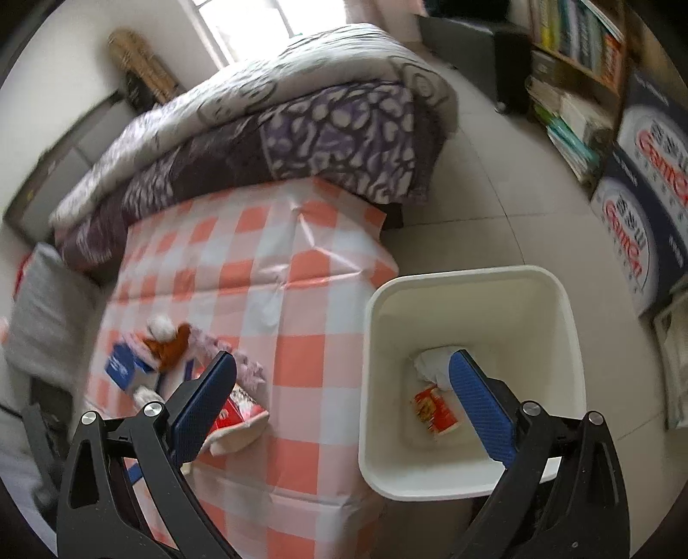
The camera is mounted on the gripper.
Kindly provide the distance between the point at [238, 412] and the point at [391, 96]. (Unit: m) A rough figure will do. about 0.50 metres
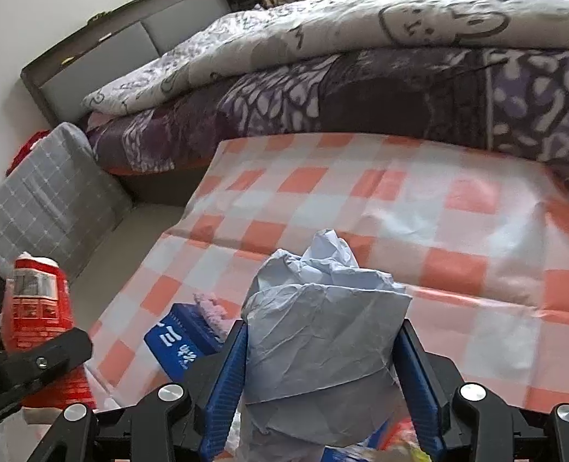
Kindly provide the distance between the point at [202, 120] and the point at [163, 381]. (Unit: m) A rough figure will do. about 0.58 metres
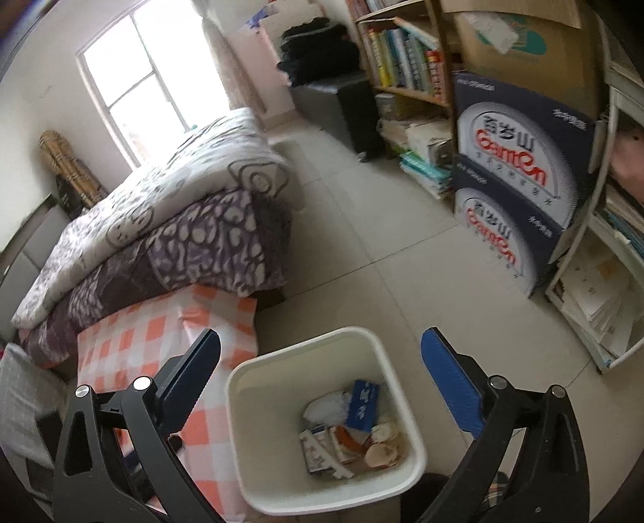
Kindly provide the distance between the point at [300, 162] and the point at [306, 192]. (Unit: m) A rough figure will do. about 0.36 metres
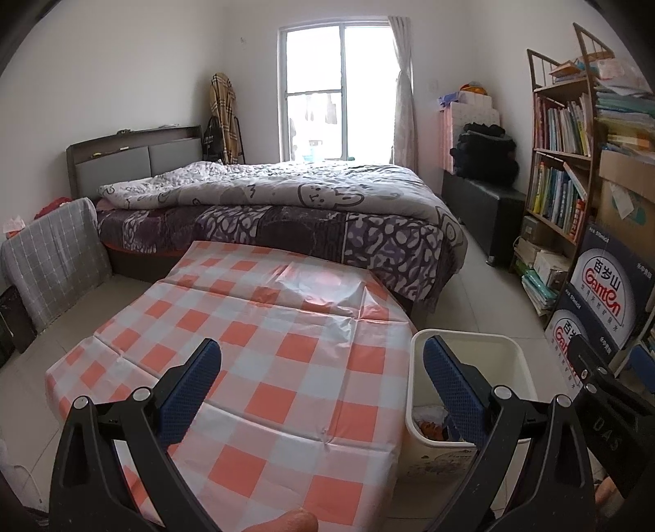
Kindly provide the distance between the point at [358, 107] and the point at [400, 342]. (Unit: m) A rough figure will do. about 2.63 metres
